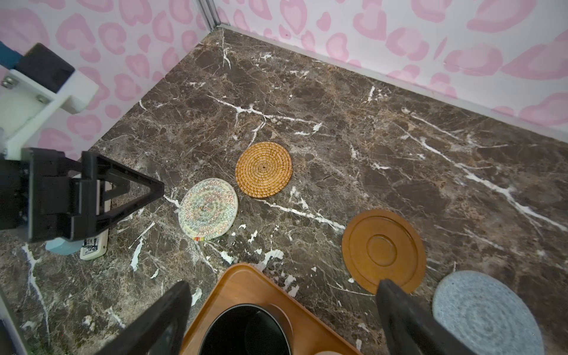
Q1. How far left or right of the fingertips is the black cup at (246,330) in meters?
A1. left 0.048

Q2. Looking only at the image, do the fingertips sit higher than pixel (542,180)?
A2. no

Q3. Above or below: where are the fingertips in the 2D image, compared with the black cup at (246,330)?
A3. above

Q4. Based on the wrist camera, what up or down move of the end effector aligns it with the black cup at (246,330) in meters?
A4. down 0.199

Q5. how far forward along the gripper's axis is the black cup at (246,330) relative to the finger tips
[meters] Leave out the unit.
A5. 0.090

